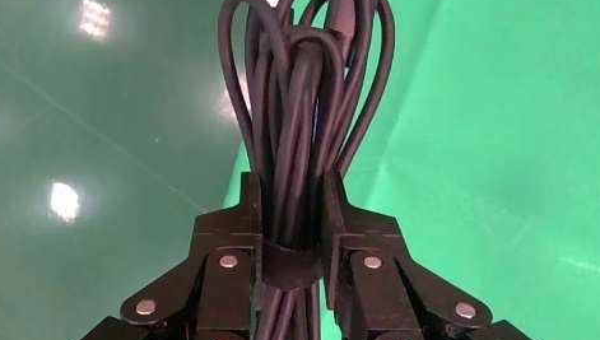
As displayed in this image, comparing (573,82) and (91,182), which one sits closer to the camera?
(573,82)

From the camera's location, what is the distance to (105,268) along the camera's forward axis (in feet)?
1.832

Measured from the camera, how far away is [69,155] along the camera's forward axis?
0.558m

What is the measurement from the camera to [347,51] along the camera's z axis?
158 millimetres

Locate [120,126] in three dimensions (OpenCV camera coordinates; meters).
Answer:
(-0.167, -0.040, 0.506)

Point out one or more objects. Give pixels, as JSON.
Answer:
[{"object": "data cable", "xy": [301, 98]}]

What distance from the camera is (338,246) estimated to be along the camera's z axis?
0.438 ft

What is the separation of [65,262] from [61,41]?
24.1 cm

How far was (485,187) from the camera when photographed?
1.100 feet

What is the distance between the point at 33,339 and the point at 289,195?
2.128ft

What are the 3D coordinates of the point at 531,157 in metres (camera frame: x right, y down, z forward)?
(0.129, -0.007, 0.319)

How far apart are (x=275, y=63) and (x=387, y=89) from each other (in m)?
0.216

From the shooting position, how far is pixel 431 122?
1.136ft

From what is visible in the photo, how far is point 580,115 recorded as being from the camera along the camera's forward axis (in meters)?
0.303

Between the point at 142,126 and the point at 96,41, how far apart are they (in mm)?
94

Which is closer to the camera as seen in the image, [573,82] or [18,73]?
[573,82]

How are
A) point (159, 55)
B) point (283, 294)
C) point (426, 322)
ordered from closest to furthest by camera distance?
1. point (426, 322)
2. point (283, 294)
3. point (159, 55)

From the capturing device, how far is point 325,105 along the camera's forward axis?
0.155 m
